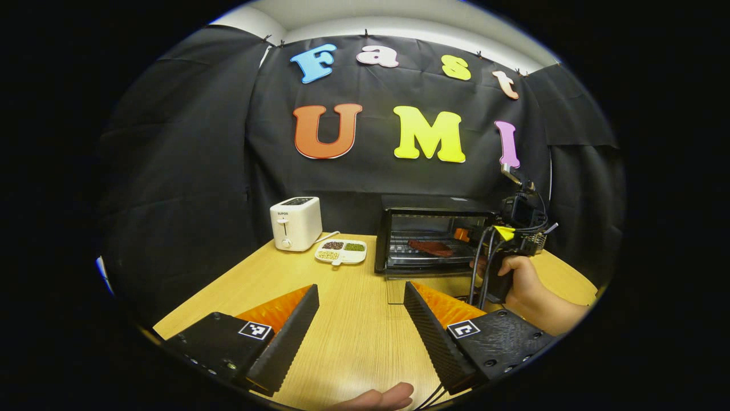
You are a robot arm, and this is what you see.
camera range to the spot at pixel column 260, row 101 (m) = 0.633
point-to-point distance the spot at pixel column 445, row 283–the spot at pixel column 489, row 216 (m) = 0.229
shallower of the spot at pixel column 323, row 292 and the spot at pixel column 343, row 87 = spot at pixel column 323, row 292
